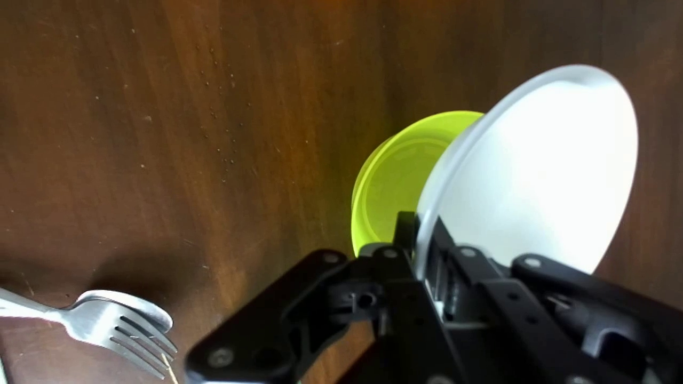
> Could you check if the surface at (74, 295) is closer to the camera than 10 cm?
No
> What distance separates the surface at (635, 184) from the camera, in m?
0.301
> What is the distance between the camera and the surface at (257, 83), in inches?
8.8
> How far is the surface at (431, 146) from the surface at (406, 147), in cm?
1.7
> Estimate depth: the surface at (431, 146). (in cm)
25.3
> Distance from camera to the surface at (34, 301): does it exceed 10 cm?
Yes
